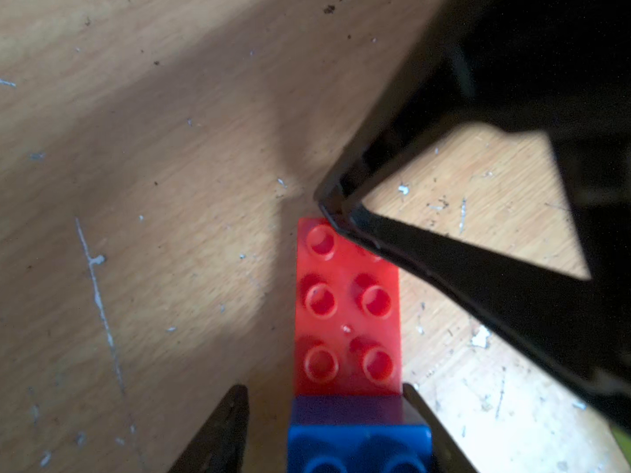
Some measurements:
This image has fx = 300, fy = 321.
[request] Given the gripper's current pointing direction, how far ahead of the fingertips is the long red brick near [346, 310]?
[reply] Approximately 0.7 cm.
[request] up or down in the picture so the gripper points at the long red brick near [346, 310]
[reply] Up.
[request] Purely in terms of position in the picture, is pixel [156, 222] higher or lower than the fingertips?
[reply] Higher.
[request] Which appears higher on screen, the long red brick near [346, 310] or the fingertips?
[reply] The long red brick near [346, 310].
